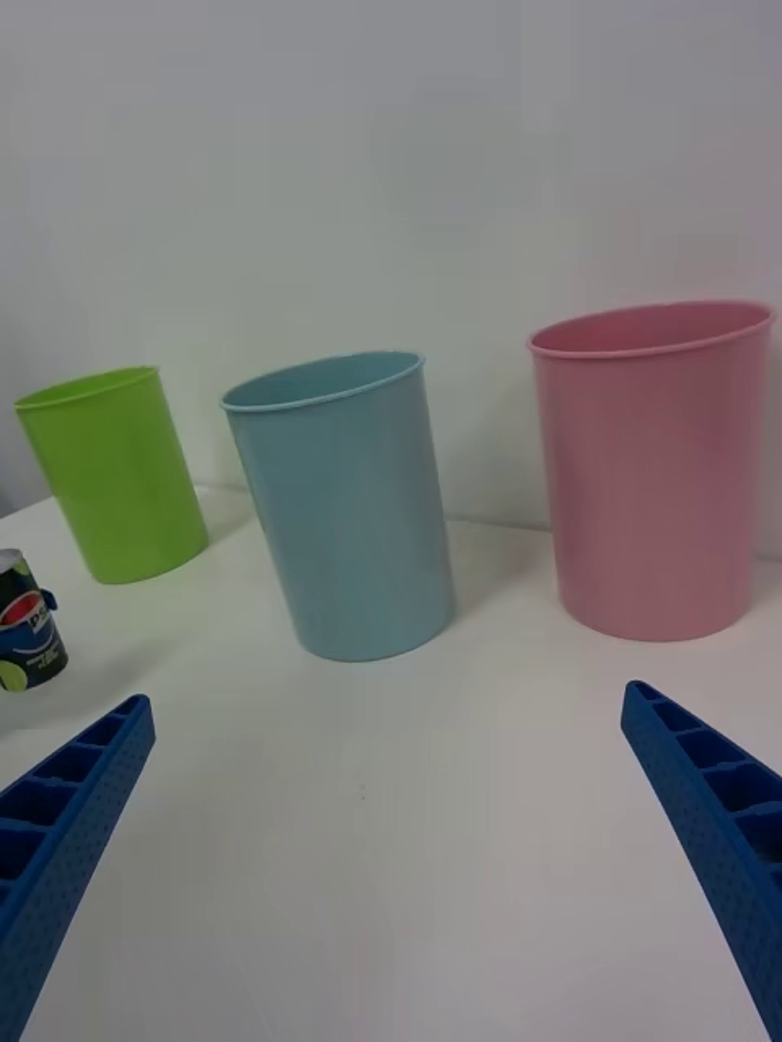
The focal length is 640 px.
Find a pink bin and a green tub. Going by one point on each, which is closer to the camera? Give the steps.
Pink bin: at (662, 472), depth ≈ 39.0 cm
Green tub: at (118, 472), depth ≈ 69.1 cm
Compare the depths: 39.0 < 69.1
Closer: pink bin
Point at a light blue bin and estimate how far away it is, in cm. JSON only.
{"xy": [351, 505], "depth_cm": 45.2}
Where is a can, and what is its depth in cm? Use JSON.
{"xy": [25, 627], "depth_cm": 55.9}
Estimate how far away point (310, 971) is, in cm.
31.5
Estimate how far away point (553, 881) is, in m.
0.325
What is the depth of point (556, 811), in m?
0.360
